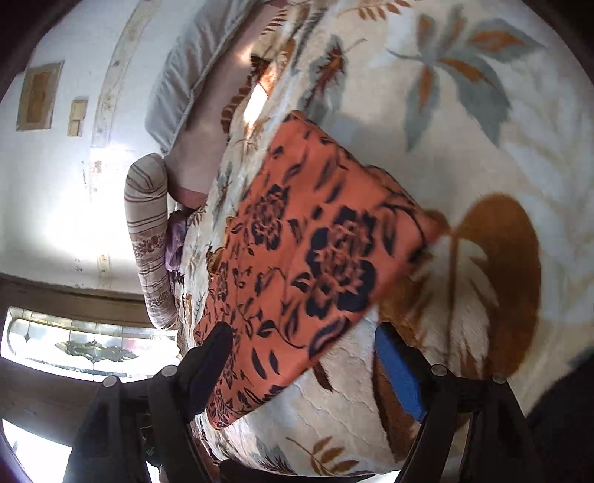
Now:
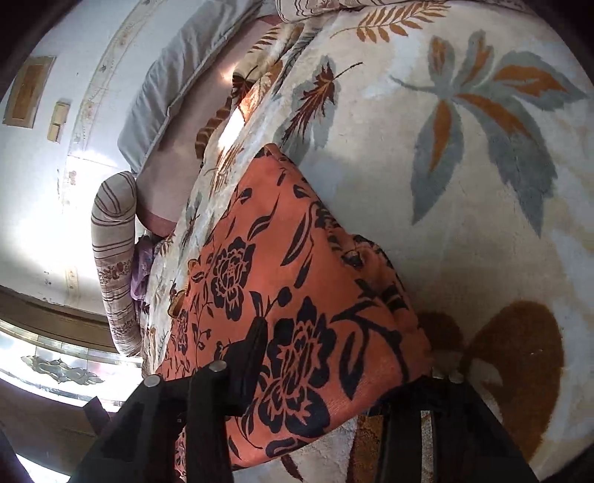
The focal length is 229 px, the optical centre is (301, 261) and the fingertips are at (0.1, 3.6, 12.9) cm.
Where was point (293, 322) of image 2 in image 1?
[328, 229]
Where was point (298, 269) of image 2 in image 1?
[330, 190]
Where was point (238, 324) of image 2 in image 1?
[278, 251]
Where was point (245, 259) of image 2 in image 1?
[282, 198]
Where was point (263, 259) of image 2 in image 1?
[298, 194]
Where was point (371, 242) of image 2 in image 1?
[379, 168]
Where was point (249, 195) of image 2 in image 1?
[281, 152]
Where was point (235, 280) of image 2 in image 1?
[273, 217]
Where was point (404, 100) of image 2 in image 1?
[398, 67]
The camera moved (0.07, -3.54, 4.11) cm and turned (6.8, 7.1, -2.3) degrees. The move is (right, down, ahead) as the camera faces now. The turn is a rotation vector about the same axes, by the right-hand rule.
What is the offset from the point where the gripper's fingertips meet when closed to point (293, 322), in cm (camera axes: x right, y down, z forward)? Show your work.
Same point in image 1: (328, 229)
Lens distortion: small
With the camera's turn undone = (328, 229) rotated by (-6.8, -7.1, 2.3) degrees = (300, 257)
Disparity in y = 257 - 322 = -65 px
Pixels from centre = 257 - 261 = -4 px
Depth = (focal length * move down - pixels from centre * move ahead) / disparity = (229 * (-3.54) - (-4) * 4.11) / (-65) = (-810.66 - (-16.44)) / (-65) = -794.22 / (-65) = 12.2 cm
Right of the camera = (x - centre x) * depth / focal length = (293 - 301) * 12.2 / 229 = -0.4 cm
Down from the camera = (y - centre y) * depth / focal length = (322 - 261) * 12.2 / 229 = 3.2 cm
From the fingertips = (right, down, depth) - fingertips = (-0.4, 3.2, 12.2) - (0.1, 3.6, 12.9) = (-0.5, -0.4, -0.7) cm
Between the fingers? yes
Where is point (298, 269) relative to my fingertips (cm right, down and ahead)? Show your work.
Same point in image 1: (330, 190)
Lens distortion: too large to triangulate
Depth ≈ 12.3 cm
Right of the camera = (x - centre x) * depth / focal length = (298 - 301) * 12.3 / 229 = -0.2 cm
Down from the camera = (y - centre y) * depth / focal length = (269 - 261) * 12.3 / 229 = 0.4 cm
From the fingertips = (right, down, depth) - fingertips = (-0.2, 0.4, 12.3) - (0.1, 3.6, 12.9) = (-0.3, -3.2, -0.6) cm
Between the fingers? no
